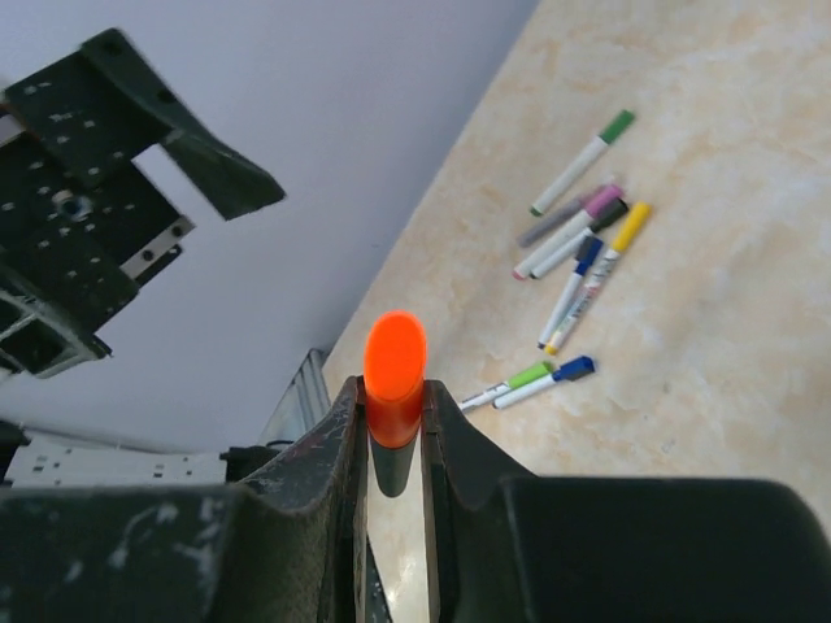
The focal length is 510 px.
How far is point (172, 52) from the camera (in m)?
0.611
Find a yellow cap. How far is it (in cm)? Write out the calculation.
Location: (639, 213)
Edge pixels: (618, 250), (645, 203)
Apparent size = √((645 − 618)² + (250 − 203)²) = 54 px
Physical size ≈ 4.1 cm
Distance = focal length × physical size / apparent size = 510 × 4.1 / 54 = 38.7 cm
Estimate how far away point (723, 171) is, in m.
0.357
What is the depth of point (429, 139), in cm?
75.8
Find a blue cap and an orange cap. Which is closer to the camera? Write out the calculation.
Blue cap: at (581, 366), depth ≈ 38.8 cm
Orange cap: at (396, 343), depth ≈ 12.8 cm
Compare the depths: 12.8 < 38.8
Closer: orange cap
